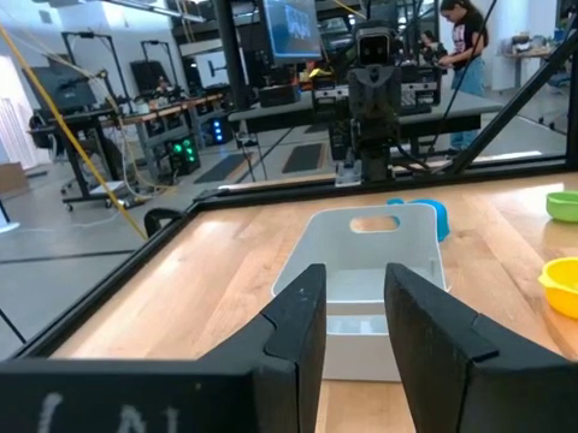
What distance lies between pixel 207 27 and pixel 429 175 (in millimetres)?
5345

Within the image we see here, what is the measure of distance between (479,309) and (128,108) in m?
5.009

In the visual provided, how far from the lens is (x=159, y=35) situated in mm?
5410

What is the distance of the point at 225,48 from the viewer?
116.8 cm

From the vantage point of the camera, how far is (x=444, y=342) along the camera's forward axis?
0.065m

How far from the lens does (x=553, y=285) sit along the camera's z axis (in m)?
0.317

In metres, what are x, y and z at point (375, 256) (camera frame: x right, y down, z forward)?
(0.102, 0.048, 0.455)

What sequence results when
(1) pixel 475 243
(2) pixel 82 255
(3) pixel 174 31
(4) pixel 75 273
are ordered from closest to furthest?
(1) pixel 475 243 → (4) pixel 75 273 → (2) pixel 82 255 → (3) pixel 174 31

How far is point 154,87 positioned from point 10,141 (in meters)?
1.868

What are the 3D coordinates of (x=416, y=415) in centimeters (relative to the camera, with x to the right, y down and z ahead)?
(2.8, 4.3, 8.2)

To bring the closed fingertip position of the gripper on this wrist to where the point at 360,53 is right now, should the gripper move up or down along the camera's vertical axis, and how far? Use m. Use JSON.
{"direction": "up", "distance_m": 0.253}

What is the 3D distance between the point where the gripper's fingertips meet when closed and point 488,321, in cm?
4.3

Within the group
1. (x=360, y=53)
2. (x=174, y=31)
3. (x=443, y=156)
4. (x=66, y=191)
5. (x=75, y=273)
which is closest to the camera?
(x=360, y=53)

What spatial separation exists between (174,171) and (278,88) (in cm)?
412.4

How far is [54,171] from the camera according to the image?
5484 mm

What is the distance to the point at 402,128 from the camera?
3.562 ft

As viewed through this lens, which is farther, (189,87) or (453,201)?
(189,87)

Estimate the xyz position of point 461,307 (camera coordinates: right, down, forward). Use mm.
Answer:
(35, 18, 75)

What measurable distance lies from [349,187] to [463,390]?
0.692m

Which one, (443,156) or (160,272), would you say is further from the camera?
(443,156)

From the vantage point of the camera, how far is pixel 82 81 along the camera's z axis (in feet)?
14.296

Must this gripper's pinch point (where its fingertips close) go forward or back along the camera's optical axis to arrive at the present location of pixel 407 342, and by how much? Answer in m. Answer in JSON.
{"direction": "back", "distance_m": 0.023}

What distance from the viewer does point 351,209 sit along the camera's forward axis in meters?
0.455

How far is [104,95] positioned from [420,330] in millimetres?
5145

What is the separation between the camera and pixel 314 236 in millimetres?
441

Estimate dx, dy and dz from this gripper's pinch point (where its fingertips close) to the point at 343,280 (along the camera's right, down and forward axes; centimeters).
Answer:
(4.6, 5.5, 34.3)

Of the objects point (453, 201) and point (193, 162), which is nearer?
point (453, 201)
